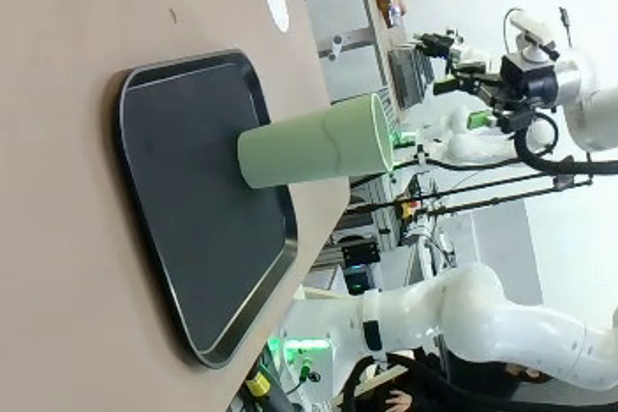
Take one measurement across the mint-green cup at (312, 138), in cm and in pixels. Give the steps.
True span ≈ 6.7 cm
Edge pixels: (309, 115), (319, 178)
Span in the image = √((319 − 309)² + (178 − 115)²) = 64 px
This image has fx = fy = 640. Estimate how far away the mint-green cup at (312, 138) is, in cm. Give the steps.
Depth = focal length × true span ÷ span in the image = 640 × 6.7 ÷ 64 = 67.0 cm
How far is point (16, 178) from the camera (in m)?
0.343
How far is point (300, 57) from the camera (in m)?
1.003
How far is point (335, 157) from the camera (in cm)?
65.5
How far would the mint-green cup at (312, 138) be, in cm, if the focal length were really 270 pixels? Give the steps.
Depth = focal length × true span ÷ span in the image = 270 × 6.7 ÷ 64 = 28.3 cm
